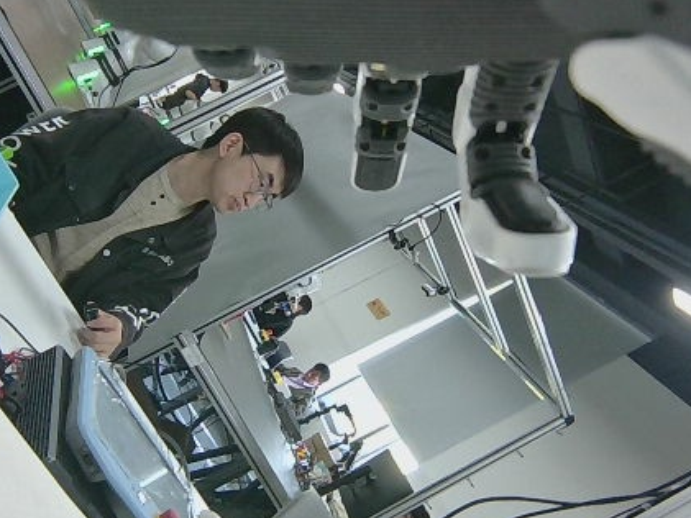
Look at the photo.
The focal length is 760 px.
1. What's the depth to the surface at (x=9, y=431) in cm?
67.4 cm
2. Is the surface at (x=529, y=197) less than 9.9 cm from the camera? (Y/N)
N
3. i need the depth for the surface at (x=373, y=48)
Answer in cm.
9.4 cm
4. The surface at (x=160, y=492) is how far from the surface at (x=529, y=197) in cm?
91.5 cm
5. What's the front-to-back distance from the surface at (x=686, y=40) to the surface at (x=92, y=259), relative to the camera in cm?
158.0 cm
